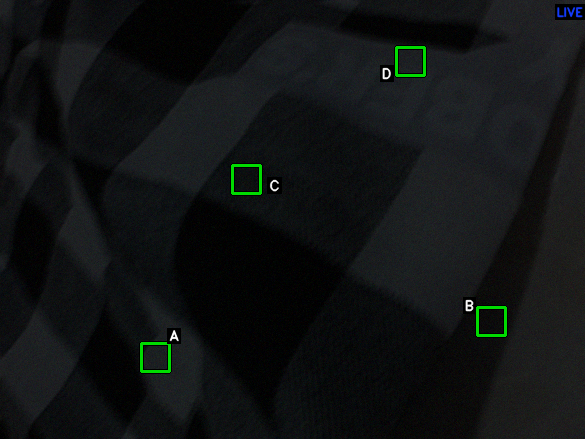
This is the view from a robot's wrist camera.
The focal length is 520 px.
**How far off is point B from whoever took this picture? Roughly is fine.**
Approximately 125 mm.

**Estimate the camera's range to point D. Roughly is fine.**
Approximately 126 mm.

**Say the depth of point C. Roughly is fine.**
Approximately 124 mm.

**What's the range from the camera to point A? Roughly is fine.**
Approximately 178 mm.

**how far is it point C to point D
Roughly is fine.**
Approximately 51 mm.

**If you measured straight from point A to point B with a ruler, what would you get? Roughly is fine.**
Approximately 115 mm.

